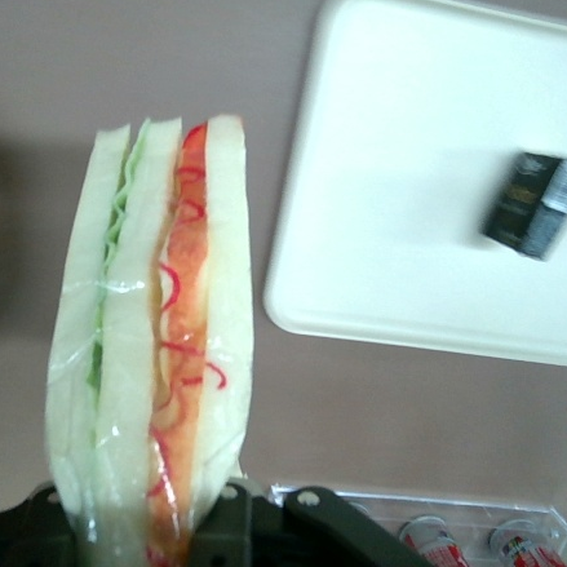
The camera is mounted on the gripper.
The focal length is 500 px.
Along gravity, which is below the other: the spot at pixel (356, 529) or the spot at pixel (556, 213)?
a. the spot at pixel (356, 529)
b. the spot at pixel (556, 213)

b.

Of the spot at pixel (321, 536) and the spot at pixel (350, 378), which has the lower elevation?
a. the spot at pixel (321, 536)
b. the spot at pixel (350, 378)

b.

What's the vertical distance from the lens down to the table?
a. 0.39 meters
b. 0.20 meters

a.

